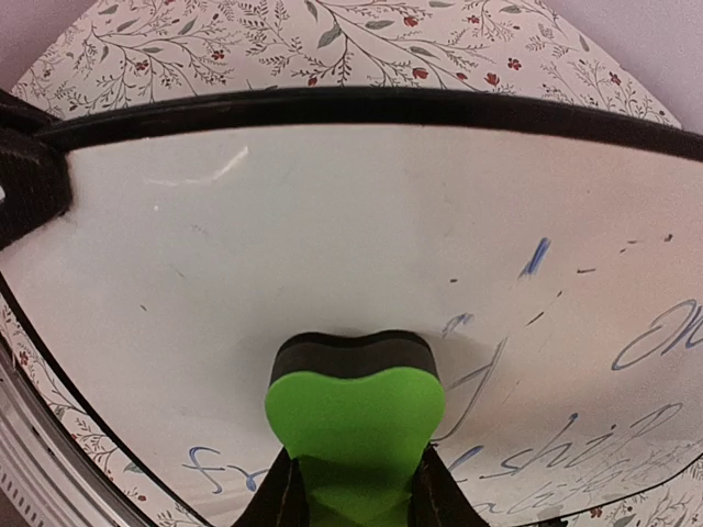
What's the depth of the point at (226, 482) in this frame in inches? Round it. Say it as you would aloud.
Six inches.
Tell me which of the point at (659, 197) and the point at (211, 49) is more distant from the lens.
The point at (211, 49).
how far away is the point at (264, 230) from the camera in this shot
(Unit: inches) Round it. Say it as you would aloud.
Three inches.
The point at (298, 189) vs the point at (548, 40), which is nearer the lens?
The point at (298, 189).
